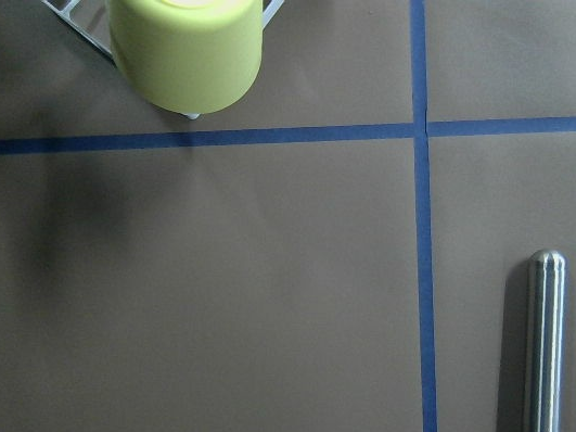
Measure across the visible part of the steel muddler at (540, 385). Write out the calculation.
Actual size ≈ 2.3 cm
Edges: (525, 385), (561, 387)
Size in pixels = √((561 − 525)² + (387 − 385)²) = 36 px
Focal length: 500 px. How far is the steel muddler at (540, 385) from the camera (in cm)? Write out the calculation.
Depth = focal length × actual size / size in pixels = 500 × 2.3 / 36 = 31.9 cm
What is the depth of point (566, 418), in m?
0.353
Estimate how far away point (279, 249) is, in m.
0.345
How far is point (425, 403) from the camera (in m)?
0.351
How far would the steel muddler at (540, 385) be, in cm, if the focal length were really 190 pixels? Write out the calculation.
Depth = focal length × actual size / size in pixels = 190 × 2.3 / 36 = 12.1 cm
